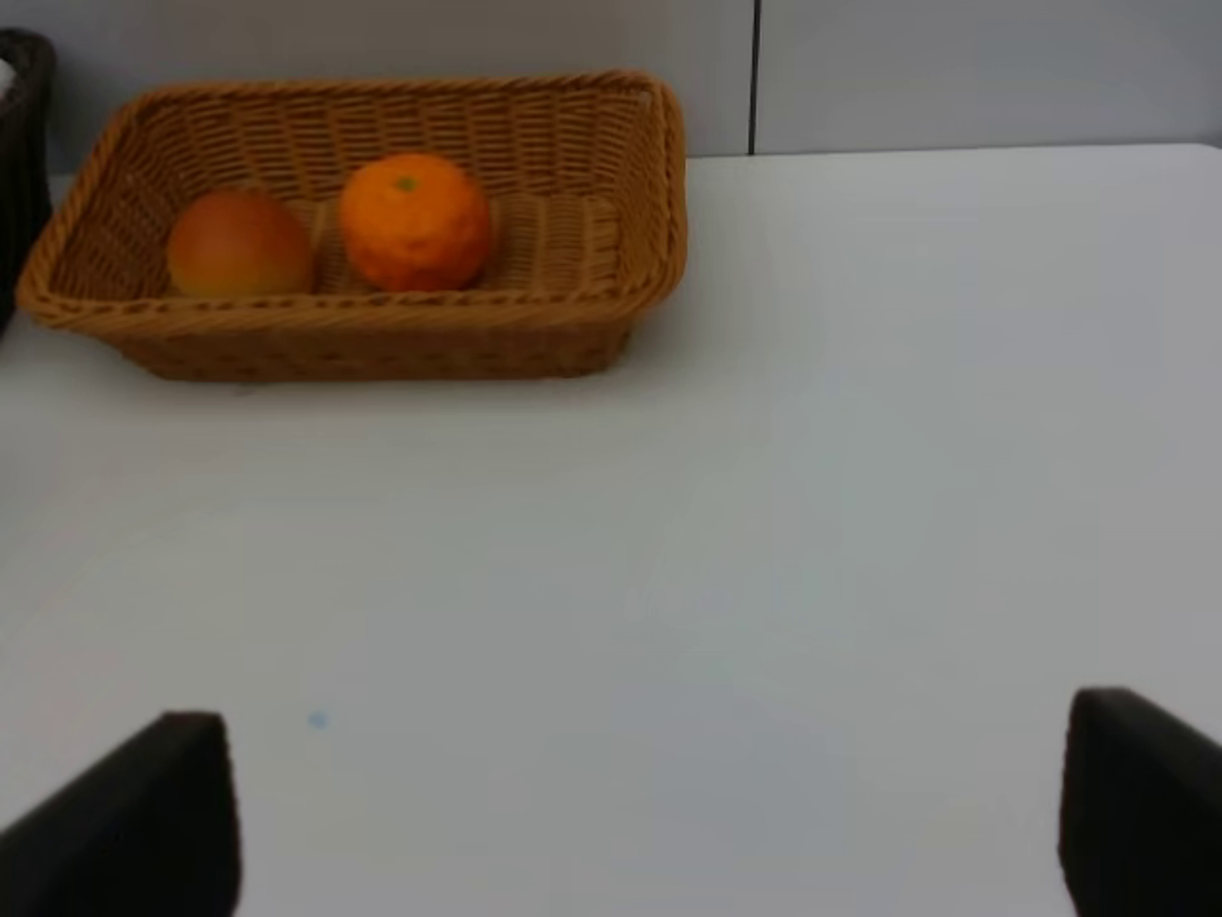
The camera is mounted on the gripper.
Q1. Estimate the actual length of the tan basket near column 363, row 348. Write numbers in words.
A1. Three hundred six millimetres

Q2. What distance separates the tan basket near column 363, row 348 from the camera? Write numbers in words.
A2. Five hundred thirty-four millimetres

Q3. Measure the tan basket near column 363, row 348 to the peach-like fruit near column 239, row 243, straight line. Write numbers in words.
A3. Eighty-one millimetres

